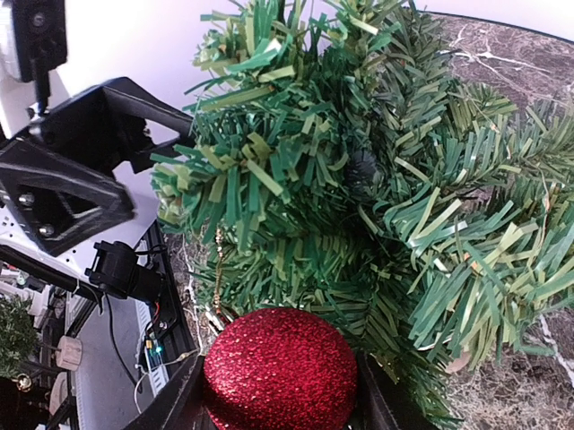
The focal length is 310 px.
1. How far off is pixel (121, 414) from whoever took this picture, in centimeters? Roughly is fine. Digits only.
45
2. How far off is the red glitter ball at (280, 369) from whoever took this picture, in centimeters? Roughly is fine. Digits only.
7
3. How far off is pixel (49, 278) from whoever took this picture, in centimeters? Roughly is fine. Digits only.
61
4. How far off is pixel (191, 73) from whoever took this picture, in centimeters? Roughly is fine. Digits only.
56
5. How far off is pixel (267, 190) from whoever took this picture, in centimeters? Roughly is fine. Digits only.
8
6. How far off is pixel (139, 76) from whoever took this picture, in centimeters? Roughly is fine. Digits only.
52
